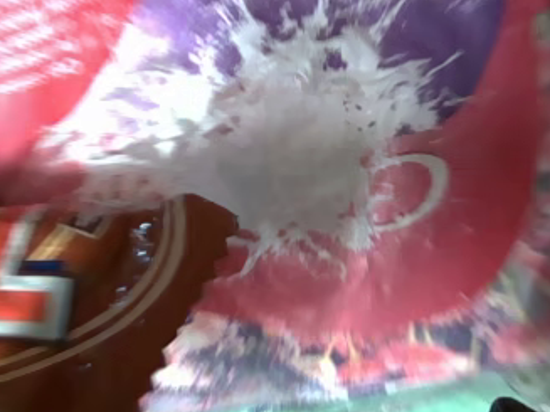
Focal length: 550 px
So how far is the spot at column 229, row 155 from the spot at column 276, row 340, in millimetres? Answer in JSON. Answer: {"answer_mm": 42}
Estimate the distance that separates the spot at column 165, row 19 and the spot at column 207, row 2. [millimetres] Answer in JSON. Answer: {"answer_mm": 9}
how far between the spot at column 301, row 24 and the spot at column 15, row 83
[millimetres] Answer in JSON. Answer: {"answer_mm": 64}
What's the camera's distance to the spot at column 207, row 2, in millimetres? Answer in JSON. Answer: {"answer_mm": 109}
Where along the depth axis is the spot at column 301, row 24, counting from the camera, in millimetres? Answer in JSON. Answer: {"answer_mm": 109}
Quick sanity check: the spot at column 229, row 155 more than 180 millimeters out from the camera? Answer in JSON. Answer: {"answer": false}
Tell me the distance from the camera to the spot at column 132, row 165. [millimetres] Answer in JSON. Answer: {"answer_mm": 120}
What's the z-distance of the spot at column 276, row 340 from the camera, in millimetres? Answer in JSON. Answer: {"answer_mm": 121}
